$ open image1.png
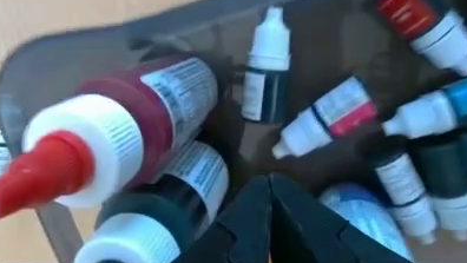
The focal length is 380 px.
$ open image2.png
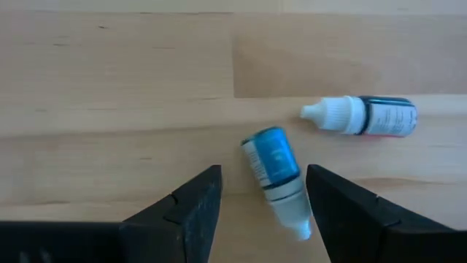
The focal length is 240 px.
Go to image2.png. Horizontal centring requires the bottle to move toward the left.
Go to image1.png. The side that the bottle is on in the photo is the left.
